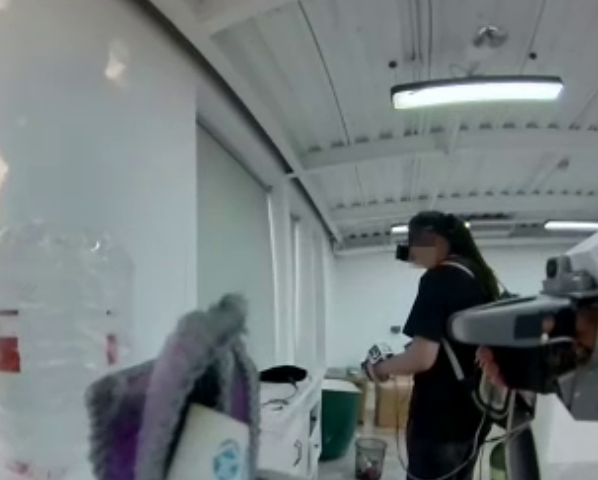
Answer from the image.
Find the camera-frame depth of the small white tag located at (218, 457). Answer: 6 centimetres
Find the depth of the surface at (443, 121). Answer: 270 centimetres
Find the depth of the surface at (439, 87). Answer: 179 centimetres
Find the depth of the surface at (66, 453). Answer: 28 centimetres
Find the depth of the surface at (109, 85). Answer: 99 centimetres
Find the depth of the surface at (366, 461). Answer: 166 centimetres
